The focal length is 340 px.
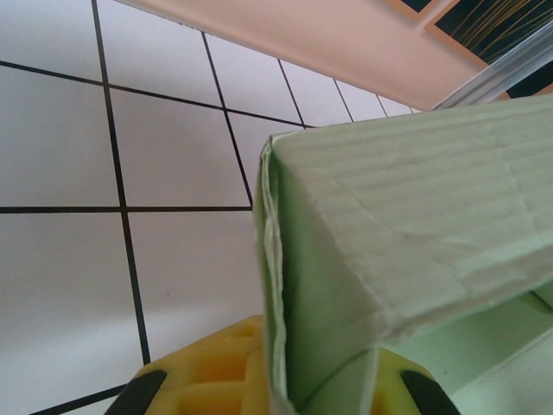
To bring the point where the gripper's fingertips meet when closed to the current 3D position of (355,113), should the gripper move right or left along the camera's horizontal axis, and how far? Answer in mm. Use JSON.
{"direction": "right", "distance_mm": 107}

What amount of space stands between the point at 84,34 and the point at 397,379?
302mm

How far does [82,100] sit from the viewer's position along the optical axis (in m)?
0.23

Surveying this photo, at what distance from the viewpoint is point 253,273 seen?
24.8 cm

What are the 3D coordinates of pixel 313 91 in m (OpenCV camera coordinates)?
(0.047, -0.145, 0.420)

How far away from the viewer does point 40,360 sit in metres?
0.16

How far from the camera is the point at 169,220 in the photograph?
228 millimetres

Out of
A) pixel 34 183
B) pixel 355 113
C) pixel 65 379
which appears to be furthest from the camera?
pixel 355 113

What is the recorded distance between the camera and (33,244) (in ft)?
0.57

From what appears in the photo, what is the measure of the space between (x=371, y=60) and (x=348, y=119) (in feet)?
0.42

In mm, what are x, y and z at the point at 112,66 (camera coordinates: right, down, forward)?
(-123, -109, 257)

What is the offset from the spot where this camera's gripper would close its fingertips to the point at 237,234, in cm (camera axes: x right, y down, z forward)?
(-2.9, -1.5, 16.1)

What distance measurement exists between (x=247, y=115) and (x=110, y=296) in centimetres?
20.5

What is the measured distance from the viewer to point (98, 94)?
0.24 m

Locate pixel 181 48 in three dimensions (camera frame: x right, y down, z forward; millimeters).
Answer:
(-86, -147, 311)

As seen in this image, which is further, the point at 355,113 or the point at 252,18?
the point at 355,113

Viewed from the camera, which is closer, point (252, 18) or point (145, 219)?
point (145, 219)

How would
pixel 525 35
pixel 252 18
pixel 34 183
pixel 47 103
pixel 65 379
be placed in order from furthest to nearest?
pixel 525 35 > pixel 252 18 > pixel 47 103 > pixel 34 183 > pixel 65 379

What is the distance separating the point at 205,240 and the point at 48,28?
186mm

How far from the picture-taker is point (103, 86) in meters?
0.24

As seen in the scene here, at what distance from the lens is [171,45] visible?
306mm

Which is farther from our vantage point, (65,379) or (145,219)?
(145,219)

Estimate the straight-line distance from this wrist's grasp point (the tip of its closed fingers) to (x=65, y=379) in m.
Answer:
0.13

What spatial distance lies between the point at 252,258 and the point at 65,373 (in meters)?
0.13

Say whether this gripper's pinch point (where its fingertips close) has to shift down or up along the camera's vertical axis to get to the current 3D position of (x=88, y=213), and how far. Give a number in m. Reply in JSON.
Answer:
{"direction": "up", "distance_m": 0.032}

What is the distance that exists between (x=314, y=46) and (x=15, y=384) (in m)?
0.44

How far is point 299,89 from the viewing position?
401 mm
